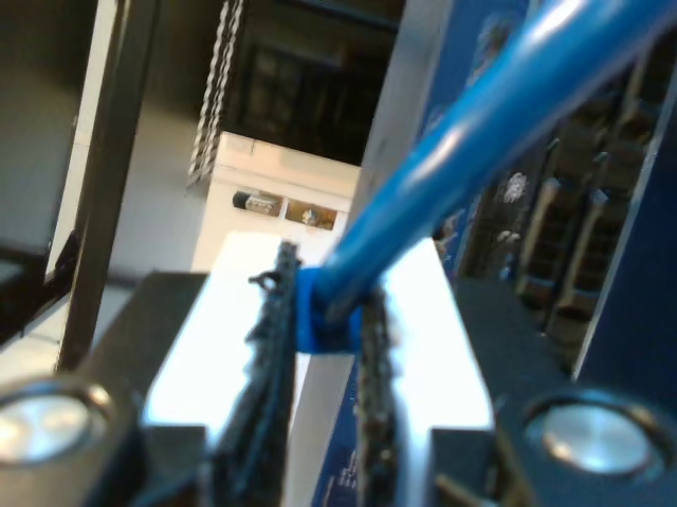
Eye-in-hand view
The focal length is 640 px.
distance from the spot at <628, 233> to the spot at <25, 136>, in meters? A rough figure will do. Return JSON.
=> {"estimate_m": 0.73}
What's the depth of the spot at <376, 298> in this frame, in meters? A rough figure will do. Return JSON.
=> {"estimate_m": 0.09}
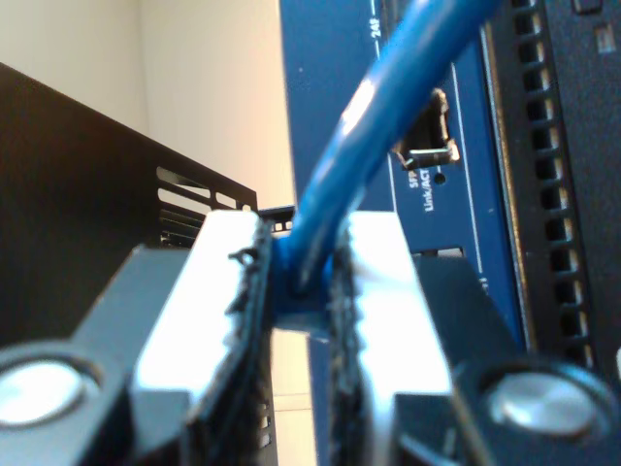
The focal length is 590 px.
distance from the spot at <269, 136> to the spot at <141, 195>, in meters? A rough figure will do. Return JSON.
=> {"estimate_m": 2.48}
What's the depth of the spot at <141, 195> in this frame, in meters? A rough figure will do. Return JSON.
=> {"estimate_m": 0.38}
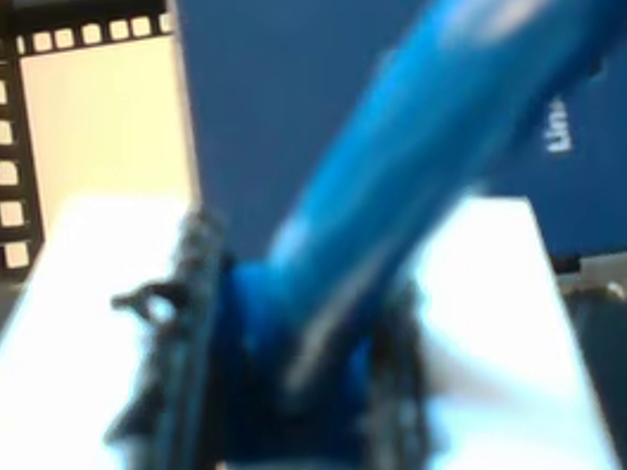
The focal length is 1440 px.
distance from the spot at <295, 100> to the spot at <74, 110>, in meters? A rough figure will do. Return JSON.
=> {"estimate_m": 1.97}
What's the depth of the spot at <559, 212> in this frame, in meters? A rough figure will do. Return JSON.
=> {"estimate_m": 0.11}
